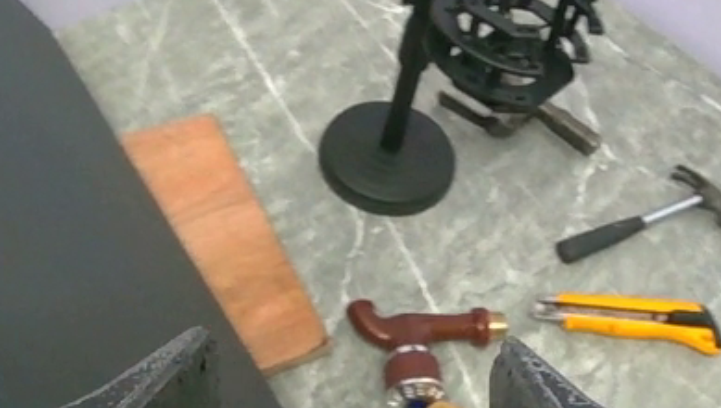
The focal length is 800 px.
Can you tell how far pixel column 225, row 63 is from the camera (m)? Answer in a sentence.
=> Pixel column 225, row 63 appears at a camera distance of 0.690 metres.
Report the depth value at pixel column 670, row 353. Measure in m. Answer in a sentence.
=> The depth of pixel column 670, row 353 is 0.571 metres.
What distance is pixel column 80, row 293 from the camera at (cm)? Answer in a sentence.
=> Pixel column 80, row 293 is at a depth of 29.7 centimetres.
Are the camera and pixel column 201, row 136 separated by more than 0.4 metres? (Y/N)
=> Y
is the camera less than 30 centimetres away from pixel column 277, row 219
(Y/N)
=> N
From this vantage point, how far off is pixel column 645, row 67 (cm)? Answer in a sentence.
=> The camera sees pixel column 645, row 67 at a depth of 76.9 centimetres.
